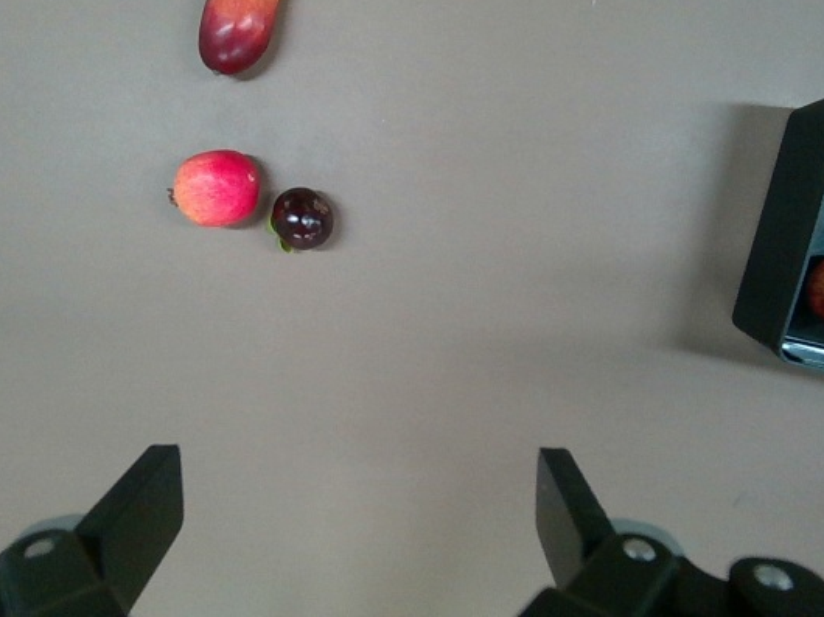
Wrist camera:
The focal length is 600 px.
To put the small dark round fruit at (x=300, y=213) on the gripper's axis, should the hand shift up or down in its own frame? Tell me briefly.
Move the gripper up.
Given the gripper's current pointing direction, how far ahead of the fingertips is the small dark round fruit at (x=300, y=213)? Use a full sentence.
Along the tool axis, the small dark round fruit at (x=300, y=213) sits beyond the tool tip by 0.411 metres.
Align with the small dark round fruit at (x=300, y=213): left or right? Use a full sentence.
The small dark round fruit at (x=300, y=213) lies to the gripper's left.
